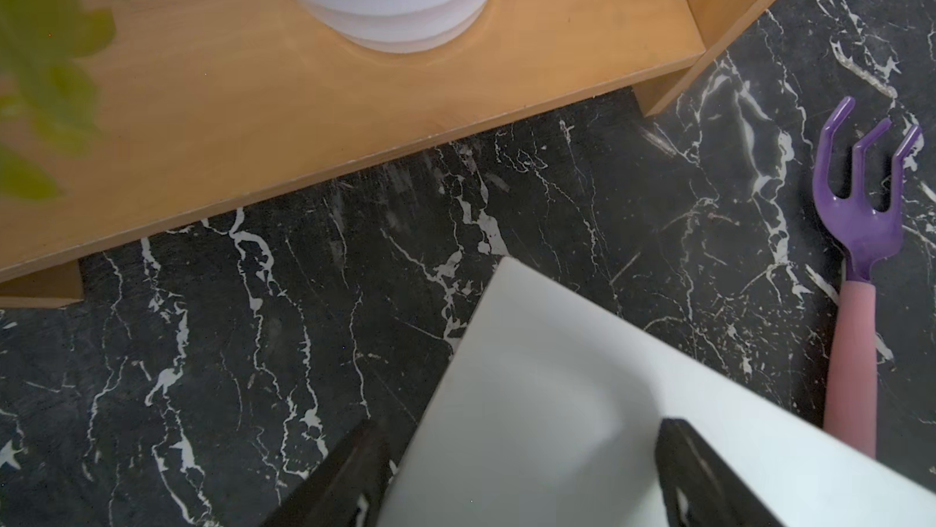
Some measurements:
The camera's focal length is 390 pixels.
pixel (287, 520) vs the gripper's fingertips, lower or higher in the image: lower
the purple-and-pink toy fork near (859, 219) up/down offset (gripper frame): 2.5 cm down
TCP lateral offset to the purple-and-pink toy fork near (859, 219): 21.9 cm right
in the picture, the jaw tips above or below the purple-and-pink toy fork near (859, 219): below
